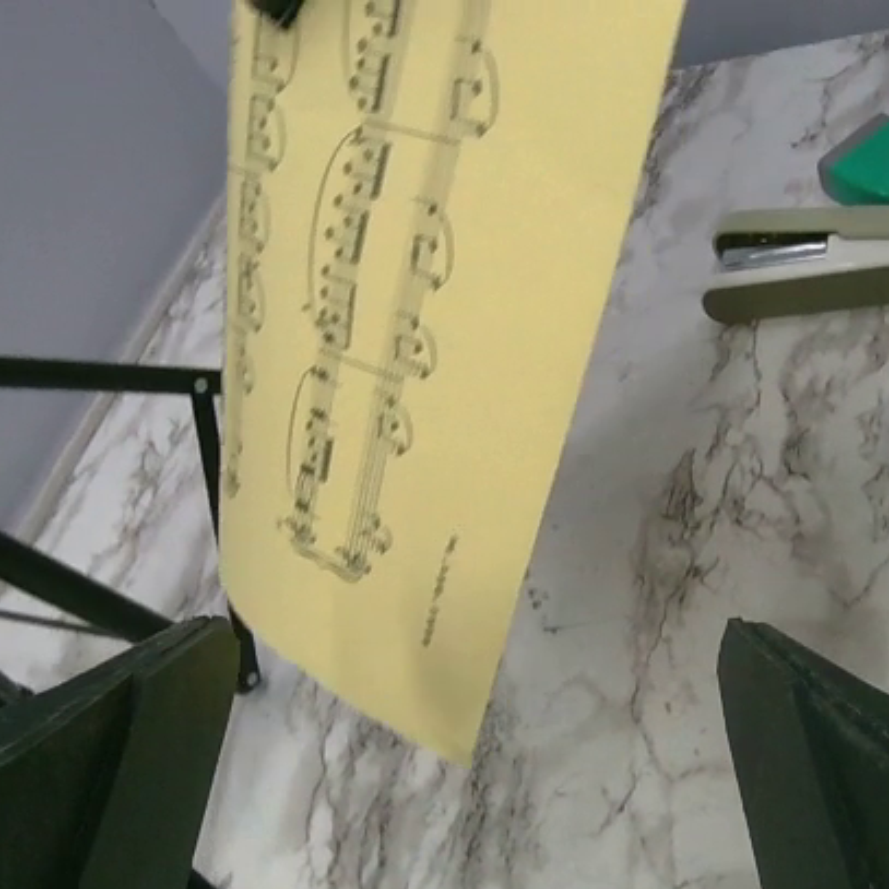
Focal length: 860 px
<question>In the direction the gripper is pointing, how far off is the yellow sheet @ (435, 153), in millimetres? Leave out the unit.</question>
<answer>79</answer>
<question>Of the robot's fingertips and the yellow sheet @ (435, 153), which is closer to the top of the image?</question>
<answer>the yellow sheet @ (435, 153)</answer>
